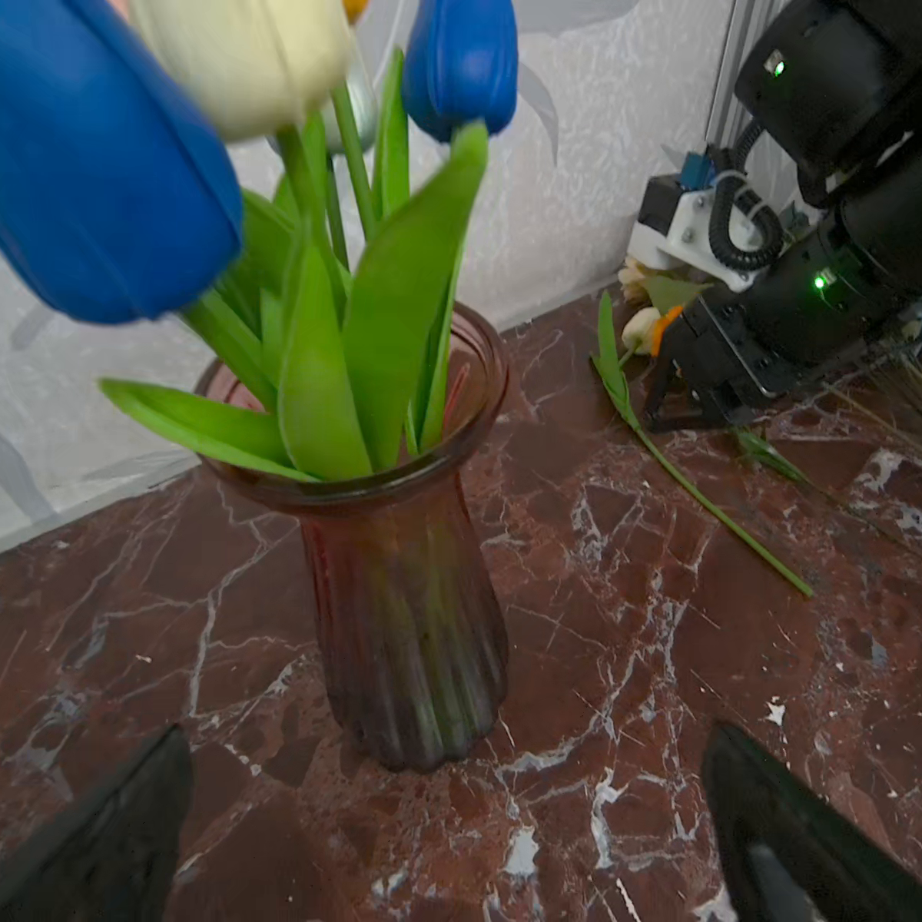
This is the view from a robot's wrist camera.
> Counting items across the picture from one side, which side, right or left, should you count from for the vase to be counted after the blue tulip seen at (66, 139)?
left
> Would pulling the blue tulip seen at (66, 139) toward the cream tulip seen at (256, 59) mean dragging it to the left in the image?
no
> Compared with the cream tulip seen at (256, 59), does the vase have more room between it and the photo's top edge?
yes
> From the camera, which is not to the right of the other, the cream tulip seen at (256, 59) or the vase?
the cream tulip
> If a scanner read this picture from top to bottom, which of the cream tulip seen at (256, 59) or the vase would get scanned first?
the cream tulip
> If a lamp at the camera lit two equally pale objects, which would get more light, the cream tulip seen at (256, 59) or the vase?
the cream tulip
